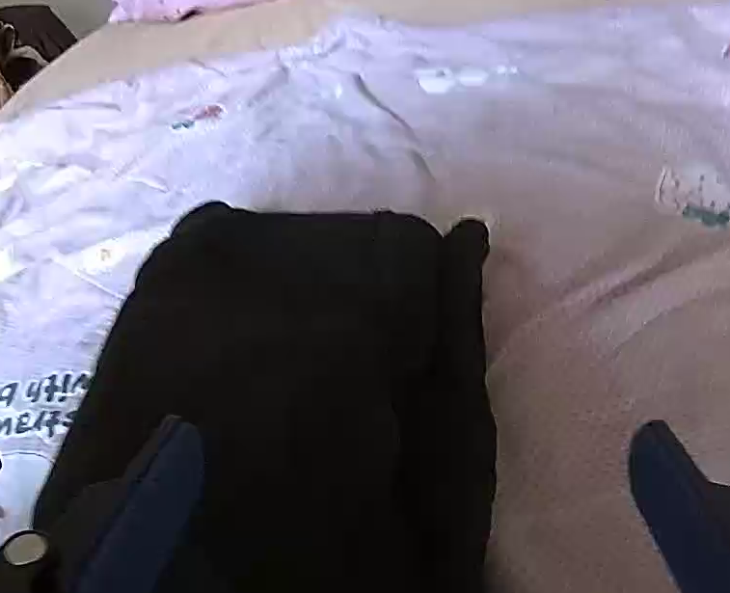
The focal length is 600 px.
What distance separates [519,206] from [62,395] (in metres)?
0.332

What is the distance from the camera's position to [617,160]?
0.378 meters

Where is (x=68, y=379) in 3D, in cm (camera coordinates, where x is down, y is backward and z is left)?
(5.8, -37.1, 20.5)

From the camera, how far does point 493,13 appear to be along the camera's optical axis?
0.692m

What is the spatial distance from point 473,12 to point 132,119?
0.458 m

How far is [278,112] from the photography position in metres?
0.573

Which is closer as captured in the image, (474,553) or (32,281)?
(474,553)

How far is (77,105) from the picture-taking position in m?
0.682

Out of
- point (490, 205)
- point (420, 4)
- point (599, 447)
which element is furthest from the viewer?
point (420, 4)

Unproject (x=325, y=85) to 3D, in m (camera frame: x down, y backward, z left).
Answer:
(-0.220, -0.591, 0.044)

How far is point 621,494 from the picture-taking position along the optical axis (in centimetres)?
21.7

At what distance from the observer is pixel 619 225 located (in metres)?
0.332

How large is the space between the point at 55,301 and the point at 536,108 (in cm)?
42.2

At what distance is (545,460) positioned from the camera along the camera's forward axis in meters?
0.242

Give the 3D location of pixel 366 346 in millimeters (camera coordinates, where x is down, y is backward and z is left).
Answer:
(21, -252, -1)

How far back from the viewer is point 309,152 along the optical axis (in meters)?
0.495

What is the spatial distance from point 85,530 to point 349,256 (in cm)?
22.3

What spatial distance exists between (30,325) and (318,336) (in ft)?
0.987

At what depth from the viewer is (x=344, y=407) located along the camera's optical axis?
9.29 inches

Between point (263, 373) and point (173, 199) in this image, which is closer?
point (263, 373)

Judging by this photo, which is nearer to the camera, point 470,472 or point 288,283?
point 470,472

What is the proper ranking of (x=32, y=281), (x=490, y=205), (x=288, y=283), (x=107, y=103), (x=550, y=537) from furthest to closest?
(x=107, y=103)
(x=32, y=281)
(x=490, y=205)
(x=288, y=283)
(x=550, y=537)

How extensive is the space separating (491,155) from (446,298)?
195mm
